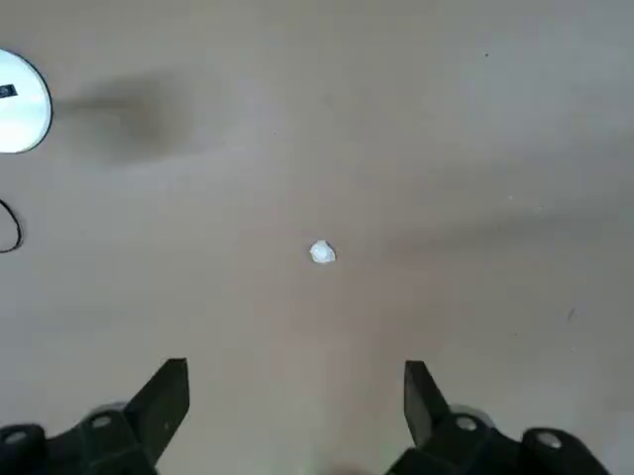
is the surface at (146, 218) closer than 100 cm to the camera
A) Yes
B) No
A
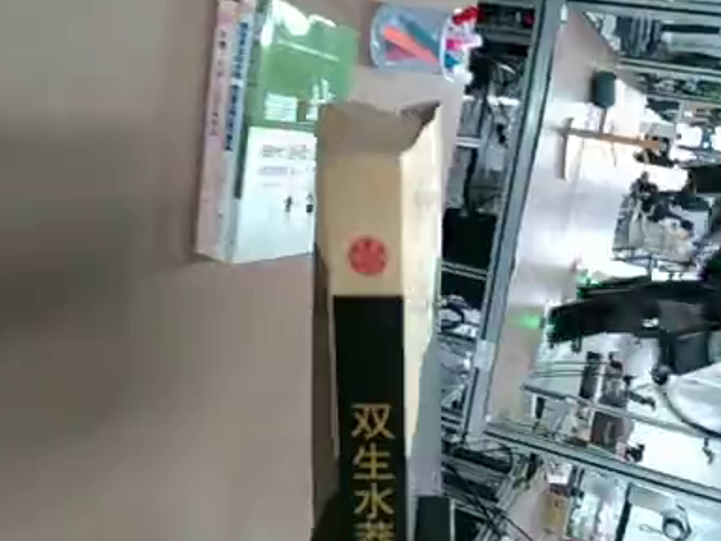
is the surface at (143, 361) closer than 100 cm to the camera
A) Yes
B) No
A
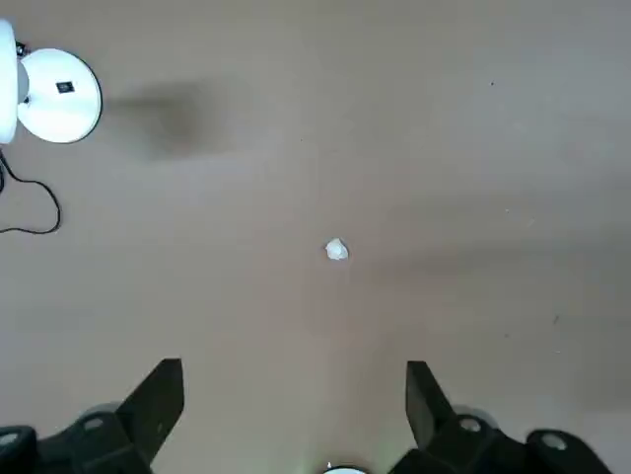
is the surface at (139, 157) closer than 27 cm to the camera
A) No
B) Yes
A
